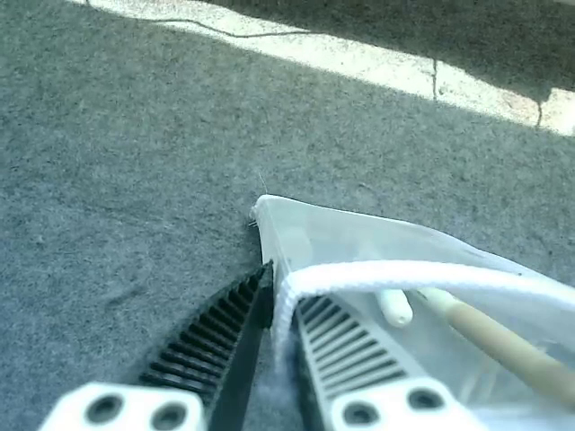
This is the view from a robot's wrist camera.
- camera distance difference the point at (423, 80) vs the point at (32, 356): 3.3 in
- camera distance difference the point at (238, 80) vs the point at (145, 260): 1.9 in
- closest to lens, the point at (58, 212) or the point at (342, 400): the point at (342, 400)
